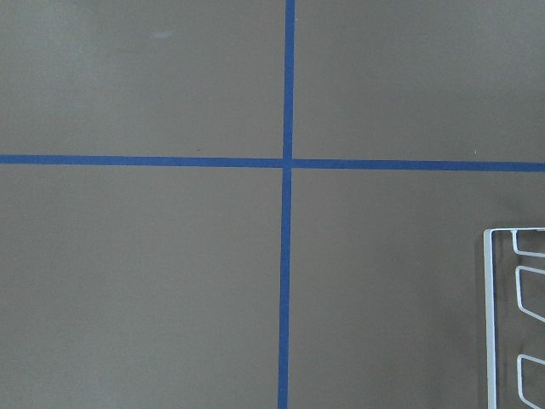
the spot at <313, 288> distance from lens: 0.419m
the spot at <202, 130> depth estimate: 0.434m
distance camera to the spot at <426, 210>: 0.418m
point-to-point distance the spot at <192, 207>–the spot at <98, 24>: 0.236m
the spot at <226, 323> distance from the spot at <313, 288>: 0.099m
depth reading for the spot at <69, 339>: 0.427m
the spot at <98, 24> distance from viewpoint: 0.447m
